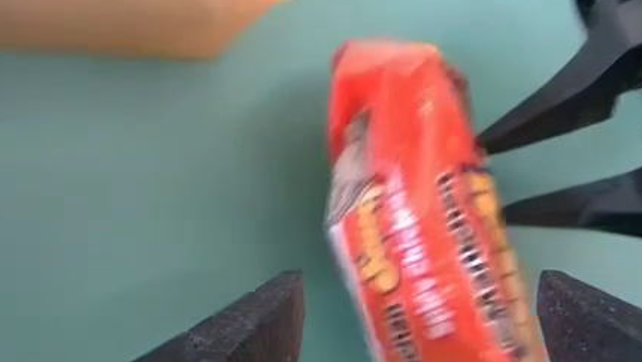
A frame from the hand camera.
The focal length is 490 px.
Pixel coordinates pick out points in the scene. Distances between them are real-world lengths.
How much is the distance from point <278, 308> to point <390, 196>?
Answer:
2.1 in
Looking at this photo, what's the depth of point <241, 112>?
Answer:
6.9 in
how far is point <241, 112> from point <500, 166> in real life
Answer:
5.2 in
